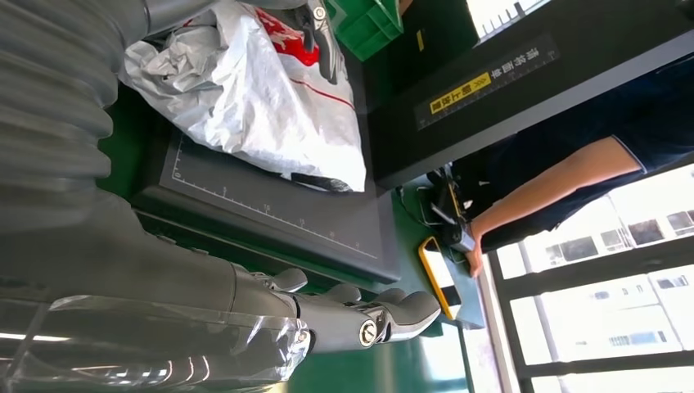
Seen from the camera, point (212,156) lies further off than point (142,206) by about 6.0 cm.
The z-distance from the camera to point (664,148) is 92.6 cm.
